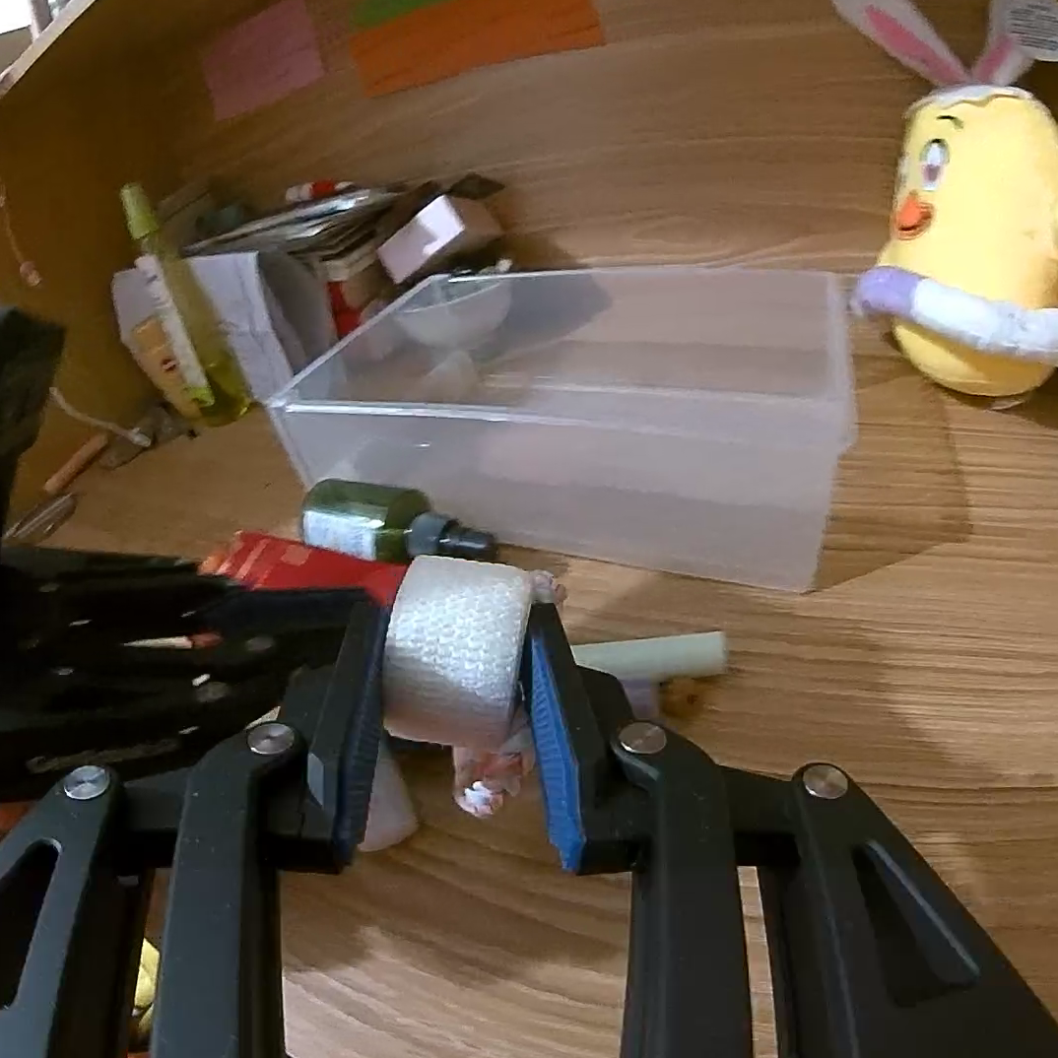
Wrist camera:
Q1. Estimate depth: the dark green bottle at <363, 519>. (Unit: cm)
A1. From the viewpoint of this photo, the dark green bottle at <363, 519> is 26cm away.

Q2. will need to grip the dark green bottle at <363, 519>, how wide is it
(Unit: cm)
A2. The dark green bottle at <363, 519> is approximately 3cm in width.

